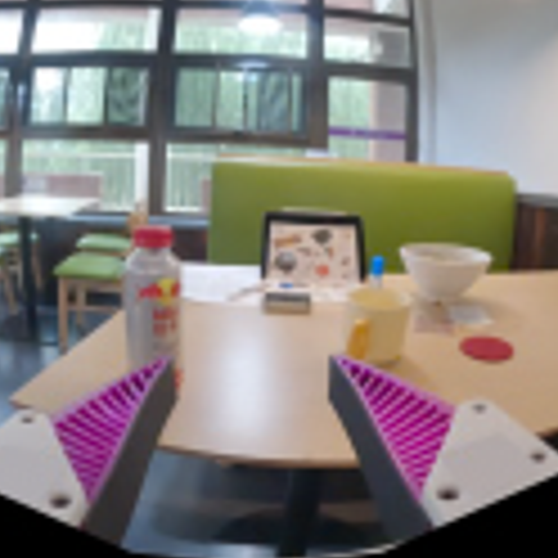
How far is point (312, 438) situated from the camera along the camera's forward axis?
14.86 inches

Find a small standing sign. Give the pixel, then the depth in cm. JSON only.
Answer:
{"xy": [312, 254], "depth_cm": 94.2}

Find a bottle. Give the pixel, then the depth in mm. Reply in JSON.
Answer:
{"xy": [155, 285], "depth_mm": 400}

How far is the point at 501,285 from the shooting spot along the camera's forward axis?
85.9 centimetres

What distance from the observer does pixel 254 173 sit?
136.6 cm

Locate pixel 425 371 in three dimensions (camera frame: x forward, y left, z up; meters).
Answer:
(0.500, -0.197, -0.131)

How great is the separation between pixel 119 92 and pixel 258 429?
3235 mm

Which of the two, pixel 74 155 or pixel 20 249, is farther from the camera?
pixel 74 155

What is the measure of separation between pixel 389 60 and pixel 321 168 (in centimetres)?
242.9

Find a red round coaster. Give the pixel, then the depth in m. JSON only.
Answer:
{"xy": [488, 348], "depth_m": 0.537}

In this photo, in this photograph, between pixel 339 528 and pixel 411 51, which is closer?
pixel 339 528

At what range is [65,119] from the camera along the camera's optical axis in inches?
109.92

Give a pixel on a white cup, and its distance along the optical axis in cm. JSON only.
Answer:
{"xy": [443, 276], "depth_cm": 74.1}

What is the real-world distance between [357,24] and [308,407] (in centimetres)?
351.8

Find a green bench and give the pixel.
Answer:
[362,204]

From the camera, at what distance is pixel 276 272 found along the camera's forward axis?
3.035ft

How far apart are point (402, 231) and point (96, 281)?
64.14 inches

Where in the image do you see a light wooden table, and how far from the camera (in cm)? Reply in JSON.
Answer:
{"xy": [272, 384], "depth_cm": 48.1}

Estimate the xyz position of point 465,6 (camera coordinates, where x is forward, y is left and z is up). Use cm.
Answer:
(203.5, -137.4, 183.1)

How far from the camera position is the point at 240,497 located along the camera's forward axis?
48.63 inches

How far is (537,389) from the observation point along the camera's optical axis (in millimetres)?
417

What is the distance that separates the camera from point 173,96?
9.547 feet
